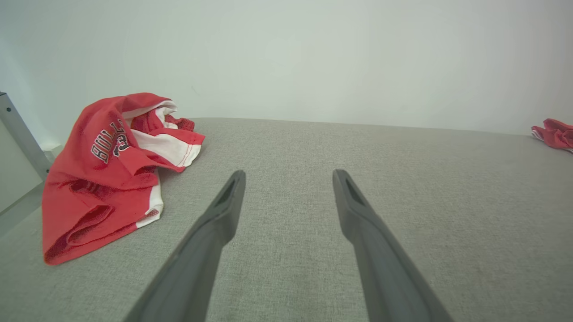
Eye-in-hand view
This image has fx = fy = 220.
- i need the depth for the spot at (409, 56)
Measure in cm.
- 52.4 centimeters.
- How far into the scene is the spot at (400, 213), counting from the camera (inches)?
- 9.0 inches.
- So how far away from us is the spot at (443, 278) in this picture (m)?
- 0.178 meters.
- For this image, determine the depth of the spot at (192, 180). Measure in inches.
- 10.9 inches.
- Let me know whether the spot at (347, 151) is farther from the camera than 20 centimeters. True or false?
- True.
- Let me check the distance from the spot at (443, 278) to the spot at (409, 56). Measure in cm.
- 54.0 centimeters.
